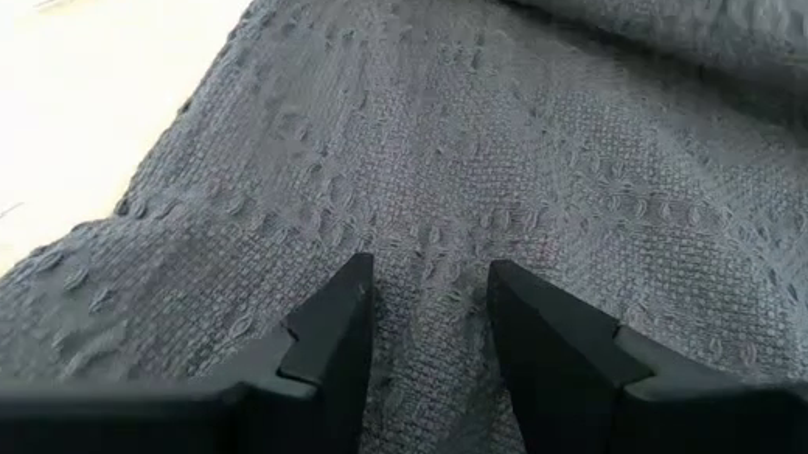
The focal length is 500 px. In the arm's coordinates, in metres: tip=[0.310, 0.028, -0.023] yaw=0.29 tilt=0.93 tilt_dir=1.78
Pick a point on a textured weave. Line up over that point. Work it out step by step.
Textured weave: pixel (508, 97)
Where the gripper would land: (434, 296)
Offset right in the picture ≈ 0.023 m
Offset up in the picture ≈ 0.061 m
Picture right, in the arm's axes = (cos(yaw), sin(yaw)) = (cos(0.29), sin(0.29)) = (0.958, 0.286)
Picture up, in the arm's axes = (-sin(yaw), cos(yaw)) = (-0.286, 0.958)
Move = offset right × picture right + offset up × picture up = 0.023 × (0.958, 0.286) + 0.061 × (-0.286, 0.958) = (0.005, 0.065) m
Target = tip + move = (0.310, 0.028) + (0.005, 0.065) = (0.315, 0.093) m
Length of the move = √(0.005² + 0.065²) = 0.065 m
Already lined up (within 0.02 m)? 0.065 ≥ 0.02, so no
